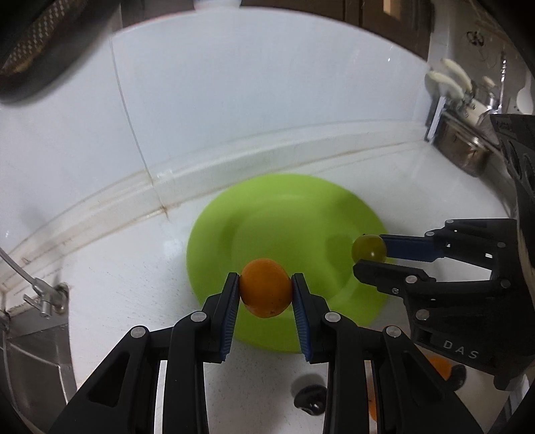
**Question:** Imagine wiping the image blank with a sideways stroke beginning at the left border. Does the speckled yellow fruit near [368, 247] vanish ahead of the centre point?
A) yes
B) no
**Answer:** B

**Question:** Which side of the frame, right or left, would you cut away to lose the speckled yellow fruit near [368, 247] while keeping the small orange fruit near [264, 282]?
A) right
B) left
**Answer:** A

